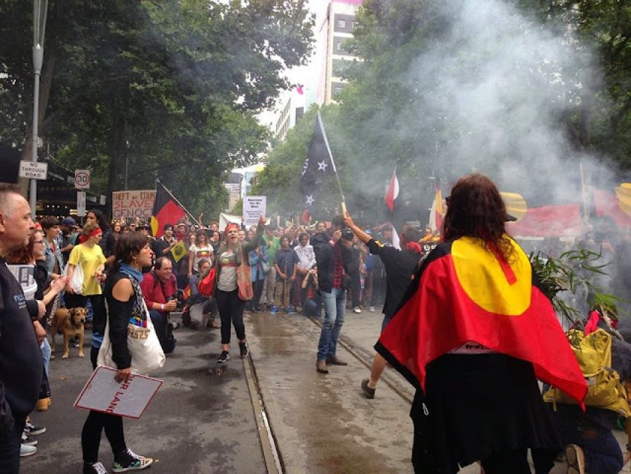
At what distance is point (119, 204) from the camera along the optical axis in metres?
14.6

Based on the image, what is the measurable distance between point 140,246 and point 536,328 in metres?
2.56

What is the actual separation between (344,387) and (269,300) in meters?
6.20

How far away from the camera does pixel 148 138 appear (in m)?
20.4

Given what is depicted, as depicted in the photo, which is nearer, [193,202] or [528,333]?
[528,333]

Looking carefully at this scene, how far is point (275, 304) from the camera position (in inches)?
476

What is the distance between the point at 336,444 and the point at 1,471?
8.74ft

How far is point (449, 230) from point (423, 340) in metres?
0.53

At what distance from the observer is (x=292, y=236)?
1318 cm

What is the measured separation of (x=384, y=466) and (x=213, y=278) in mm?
4249

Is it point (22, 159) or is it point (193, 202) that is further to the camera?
point (193, 202)

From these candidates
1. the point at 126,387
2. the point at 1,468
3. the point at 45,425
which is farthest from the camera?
the point at 45,425

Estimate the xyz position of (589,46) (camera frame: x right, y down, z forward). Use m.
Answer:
(5.76, -4.01, 11.11)

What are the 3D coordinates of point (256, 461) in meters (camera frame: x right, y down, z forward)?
(-0.44, 1.66, 3.89)

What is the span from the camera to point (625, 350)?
11.3ft

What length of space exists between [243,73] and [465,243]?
40.7 feet

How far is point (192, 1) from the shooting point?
50.8ft

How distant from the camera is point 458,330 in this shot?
2092 millimetres

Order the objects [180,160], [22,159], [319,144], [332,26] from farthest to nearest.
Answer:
[332,26] > [180,160] > [22,159] > [319,144]

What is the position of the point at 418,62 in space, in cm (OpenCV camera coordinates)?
(281, -476, 1441)

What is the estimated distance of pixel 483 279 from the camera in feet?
7.12

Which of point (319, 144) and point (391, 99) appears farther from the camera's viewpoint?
point (391, 99)

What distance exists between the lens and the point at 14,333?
2074 mm
